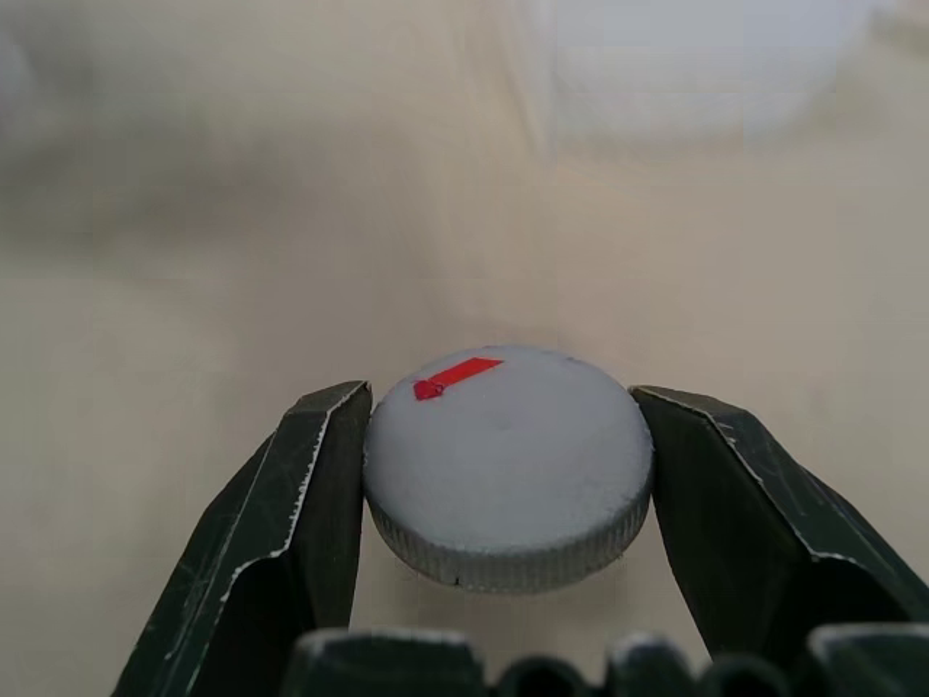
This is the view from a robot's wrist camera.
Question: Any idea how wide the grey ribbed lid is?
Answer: 4.3 cm.

